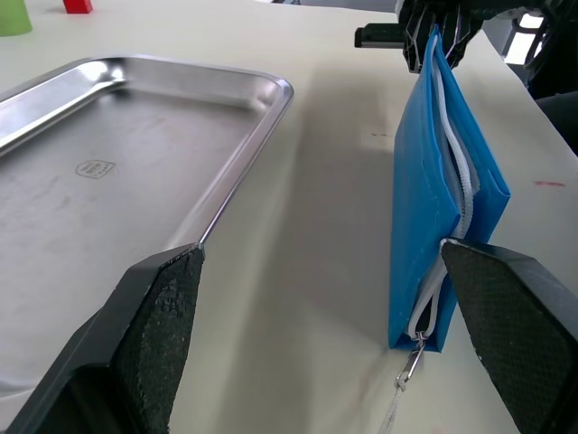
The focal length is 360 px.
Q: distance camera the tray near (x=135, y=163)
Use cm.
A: Roughly 26.7 cm.
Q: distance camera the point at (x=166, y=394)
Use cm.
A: Roughly 7.1 cm.
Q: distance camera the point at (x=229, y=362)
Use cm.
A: Roughly 15.1 cm.
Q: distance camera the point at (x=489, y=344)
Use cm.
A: Roughly 7.9 cm.
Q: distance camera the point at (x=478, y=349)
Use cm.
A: Roughly 8.4 cm.
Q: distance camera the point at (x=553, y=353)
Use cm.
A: Roughly 5.9 cm.
